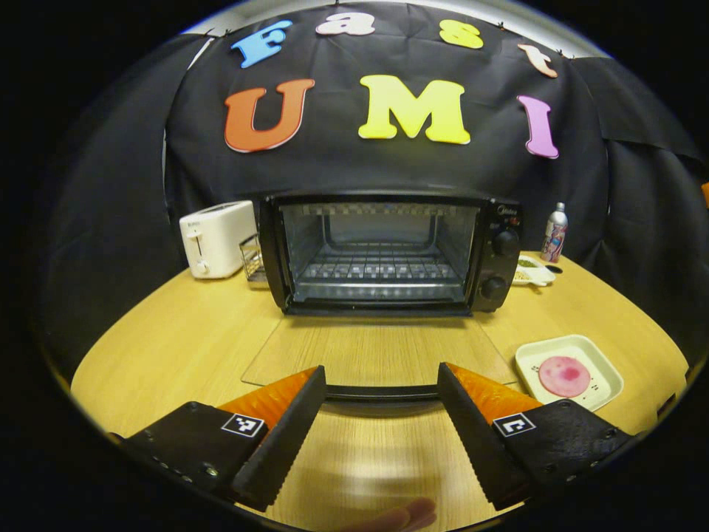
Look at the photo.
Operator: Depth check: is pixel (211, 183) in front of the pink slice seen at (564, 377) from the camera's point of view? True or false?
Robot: false
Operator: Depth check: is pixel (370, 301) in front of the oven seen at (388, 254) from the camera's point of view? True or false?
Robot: true
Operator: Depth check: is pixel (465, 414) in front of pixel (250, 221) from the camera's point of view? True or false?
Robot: true
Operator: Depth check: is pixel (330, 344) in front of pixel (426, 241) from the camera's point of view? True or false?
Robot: true
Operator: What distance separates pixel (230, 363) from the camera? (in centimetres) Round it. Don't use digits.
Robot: twenty-five centimetres
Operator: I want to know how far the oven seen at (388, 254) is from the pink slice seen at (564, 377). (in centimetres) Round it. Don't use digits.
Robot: thirty-eight centimetres
